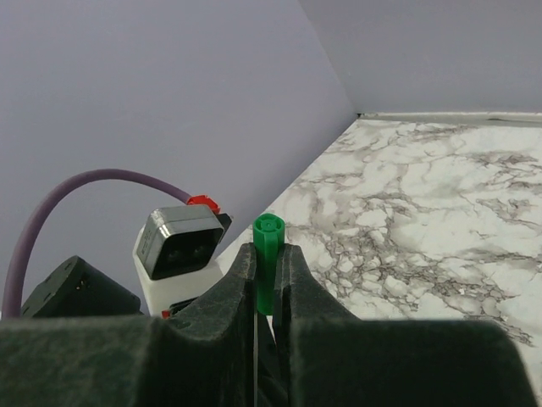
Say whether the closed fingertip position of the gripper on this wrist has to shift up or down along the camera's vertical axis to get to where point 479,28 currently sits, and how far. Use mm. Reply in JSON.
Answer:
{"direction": "up", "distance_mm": 288}

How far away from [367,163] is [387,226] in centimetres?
19.2

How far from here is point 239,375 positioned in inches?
2.42

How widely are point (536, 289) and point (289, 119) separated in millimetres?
593

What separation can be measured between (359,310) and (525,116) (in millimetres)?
419

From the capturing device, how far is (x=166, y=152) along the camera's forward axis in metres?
0.714

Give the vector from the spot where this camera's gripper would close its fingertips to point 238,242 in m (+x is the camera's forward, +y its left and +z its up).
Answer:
(0.616, 0.067, -0.061)

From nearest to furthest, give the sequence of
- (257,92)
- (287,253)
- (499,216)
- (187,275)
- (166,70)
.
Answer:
(287,253) → (187,275) → (499,216) → (166,70) → (257,92)

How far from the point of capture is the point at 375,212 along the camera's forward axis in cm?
60.0

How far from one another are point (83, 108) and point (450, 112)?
26.39 inches

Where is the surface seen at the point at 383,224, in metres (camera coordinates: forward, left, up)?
(0.570, -0.177, -0.033)

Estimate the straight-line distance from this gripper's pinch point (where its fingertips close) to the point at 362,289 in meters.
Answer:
0.386

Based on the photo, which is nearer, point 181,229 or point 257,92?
point 181,229

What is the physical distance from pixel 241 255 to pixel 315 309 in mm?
52

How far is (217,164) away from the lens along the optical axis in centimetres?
77.1

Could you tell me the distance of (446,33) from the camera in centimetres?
58.9

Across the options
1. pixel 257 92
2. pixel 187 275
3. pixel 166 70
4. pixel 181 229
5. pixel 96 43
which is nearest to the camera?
pixel 181 229

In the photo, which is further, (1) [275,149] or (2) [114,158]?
(1) [275,149]

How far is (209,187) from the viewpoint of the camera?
773 millimetres

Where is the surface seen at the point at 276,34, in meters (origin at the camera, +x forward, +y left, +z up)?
(0.777, -0.012, 0.357)

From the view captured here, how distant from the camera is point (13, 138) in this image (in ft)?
1.942

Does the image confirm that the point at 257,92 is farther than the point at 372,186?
Yes

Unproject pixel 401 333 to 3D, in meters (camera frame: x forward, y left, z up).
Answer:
(0.033, -0.012, -0.012)

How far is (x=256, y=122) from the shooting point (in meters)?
0.797

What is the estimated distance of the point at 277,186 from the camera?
2.805ft

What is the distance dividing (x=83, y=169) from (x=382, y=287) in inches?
20.86

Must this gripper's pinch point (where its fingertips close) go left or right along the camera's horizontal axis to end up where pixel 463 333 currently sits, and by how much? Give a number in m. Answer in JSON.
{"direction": "right", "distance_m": 0.017}
